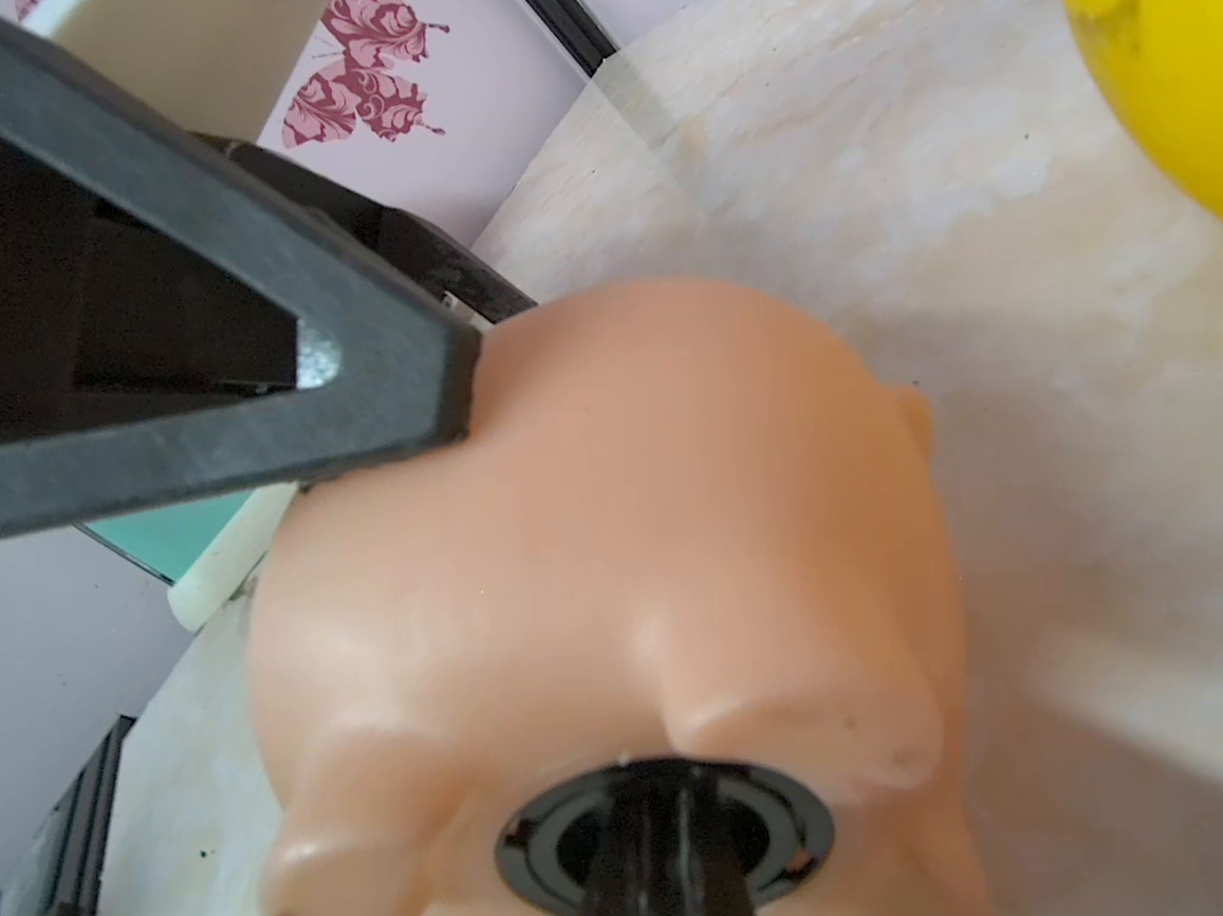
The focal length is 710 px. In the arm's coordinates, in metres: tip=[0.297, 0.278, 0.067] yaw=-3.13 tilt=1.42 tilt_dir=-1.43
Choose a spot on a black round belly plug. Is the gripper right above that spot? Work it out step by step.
Black round belly plug: pixel (798, 835)
Going straight down, the gripper lands at: (671, 829)
Gap right in the picture ≈ 0.016 m
Gap up in the picture ≈ -0.002 m
Picture right, in the arm's axes = (cos(yaw), sin(yaw)) = (cos(-3.13), sin(-3.13)) = (-1.000, -0.012)
Picture up, in the arm's axes = (-sin(yaw), cos(yaw)) = (0.012, -1.000)
Move = gap right · picture right + gap up · picture up = 0.016 · (-1.000, -0.012) + (-0.002) · (0.012, -1.000) = (-0.016, 0.002) m
New position = tip + move = (0.297, 0.278) + (-0.016, 0.002) = (0.281, 0.280) m
Length of the move = √((-0.016)² + 0.002²) = 0.016 m
Lined up (within 0.02 m)? 0.016 < 0.02, so yes
